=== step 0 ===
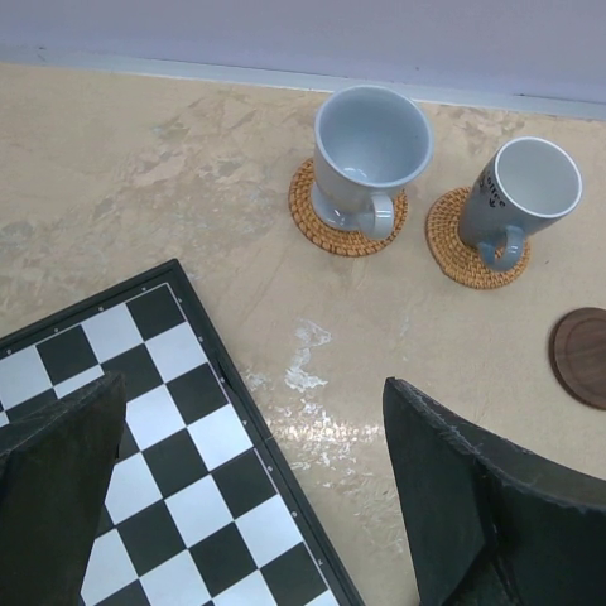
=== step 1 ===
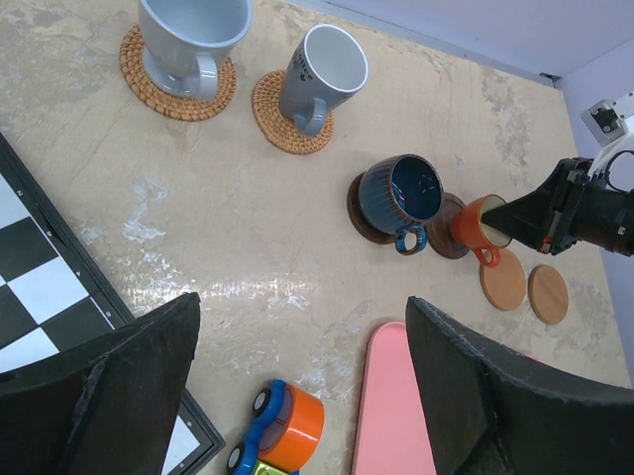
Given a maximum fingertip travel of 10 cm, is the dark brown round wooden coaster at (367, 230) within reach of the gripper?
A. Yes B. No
B.
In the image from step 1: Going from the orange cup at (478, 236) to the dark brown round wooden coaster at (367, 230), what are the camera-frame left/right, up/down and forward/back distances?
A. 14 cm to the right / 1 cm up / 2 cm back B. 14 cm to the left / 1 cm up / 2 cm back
B.
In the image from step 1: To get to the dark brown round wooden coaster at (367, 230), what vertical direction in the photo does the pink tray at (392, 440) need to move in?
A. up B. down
A.
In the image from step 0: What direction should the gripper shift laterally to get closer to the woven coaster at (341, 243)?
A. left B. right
B.
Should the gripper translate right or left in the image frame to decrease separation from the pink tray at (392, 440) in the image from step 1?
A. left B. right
B.
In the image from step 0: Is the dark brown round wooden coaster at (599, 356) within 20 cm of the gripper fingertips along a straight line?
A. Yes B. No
B.
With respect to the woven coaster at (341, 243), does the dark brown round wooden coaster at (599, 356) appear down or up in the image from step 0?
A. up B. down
B.
